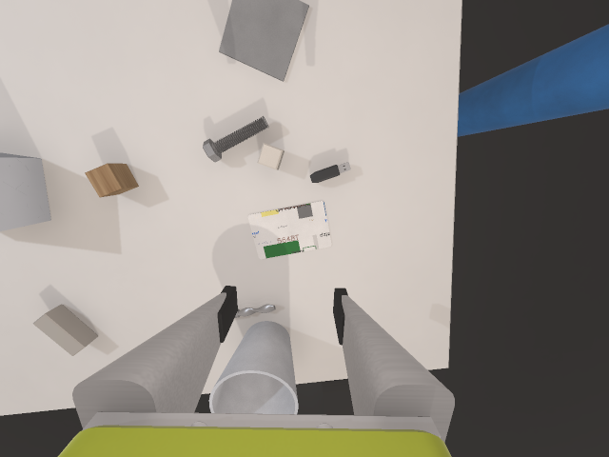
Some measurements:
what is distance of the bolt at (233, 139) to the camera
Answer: The depth is 22.0 cm.
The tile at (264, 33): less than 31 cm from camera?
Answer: yes
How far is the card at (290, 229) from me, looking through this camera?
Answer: About 25.7 cm from the camera.
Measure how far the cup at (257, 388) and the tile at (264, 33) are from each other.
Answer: Approximately 36.8 cm.
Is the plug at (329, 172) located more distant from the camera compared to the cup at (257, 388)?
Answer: no
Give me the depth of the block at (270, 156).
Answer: Close to 21.8 cm.
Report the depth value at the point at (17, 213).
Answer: I'd estimate 22.3 cm.
